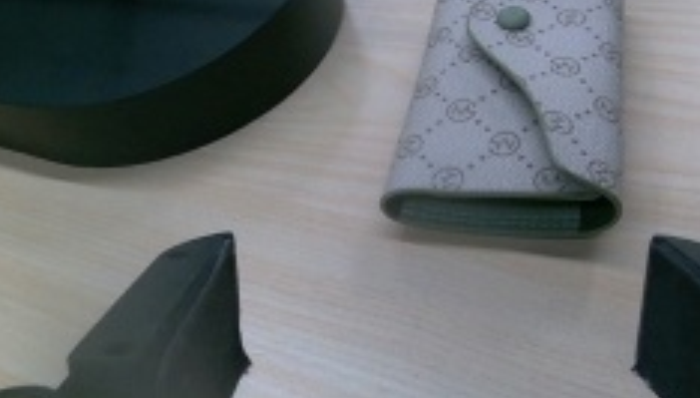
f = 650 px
> depth of the key pouch at column 519, row 103
About 0.18 m.
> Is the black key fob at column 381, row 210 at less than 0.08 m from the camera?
Not found.
> I'm wondering how far the spot at pixel column 148, row 333 is from the spot at pixel column 133, row 55.
About 0.23 m.
